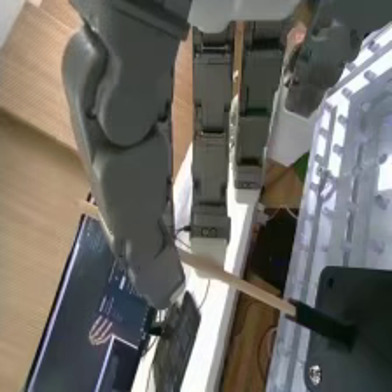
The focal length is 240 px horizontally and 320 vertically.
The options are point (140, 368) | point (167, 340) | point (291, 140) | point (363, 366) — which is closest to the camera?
point (363, 366)

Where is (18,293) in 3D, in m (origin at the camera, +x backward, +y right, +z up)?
(-2.226, -1.687, -0.693)

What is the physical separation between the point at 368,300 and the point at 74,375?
36.10 inches

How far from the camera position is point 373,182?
21.4cm

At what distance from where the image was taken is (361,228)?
0.21 metres

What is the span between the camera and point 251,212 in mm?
565

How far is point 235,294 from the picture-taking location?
532mm

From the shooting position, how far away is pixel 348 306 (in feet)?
0.54

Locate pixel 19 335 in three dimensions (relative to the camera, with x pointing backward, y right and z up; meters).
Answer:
(-2.196, -1.646, -0.975)

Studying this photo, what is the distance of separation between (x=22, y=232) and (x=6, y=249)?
0.17 meters

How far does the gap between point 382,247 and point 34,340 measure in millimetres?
2811

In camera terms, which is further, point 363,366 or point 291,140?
point 291,140

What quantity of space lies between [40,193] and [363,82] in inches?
107.42

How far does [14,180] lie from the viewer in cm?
230.3

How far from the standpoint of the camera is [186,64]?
9.472 feet

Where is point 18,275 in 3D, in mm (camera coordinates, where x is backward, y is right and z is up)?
(-2239, -1697, -573)

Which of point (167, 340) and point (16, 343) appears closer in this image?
point (167, 340)

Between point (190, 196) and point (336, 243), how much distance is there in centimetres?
77.8

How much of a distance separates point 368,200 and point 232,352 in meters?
1.78

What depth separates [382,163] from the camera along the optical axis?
0.698 feet

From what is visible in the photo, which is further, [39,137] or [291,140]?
[39,137]

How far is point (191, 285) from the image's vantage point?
0.78 meters

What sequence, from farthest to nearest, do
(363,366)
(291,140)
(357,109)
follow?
(291,140) → (357,109) → (363,366)
